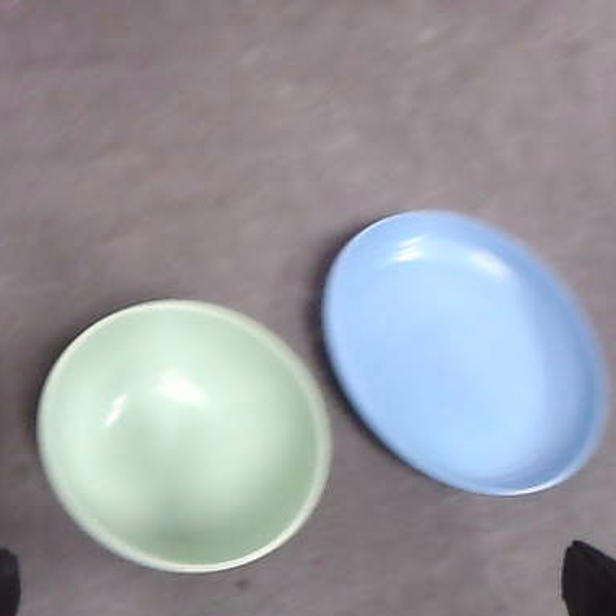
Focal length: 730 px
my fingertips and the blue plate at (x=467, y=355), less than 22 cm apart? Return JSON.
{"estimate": false}
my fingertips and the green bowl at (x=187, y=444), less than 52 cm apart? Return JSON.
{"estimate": true}
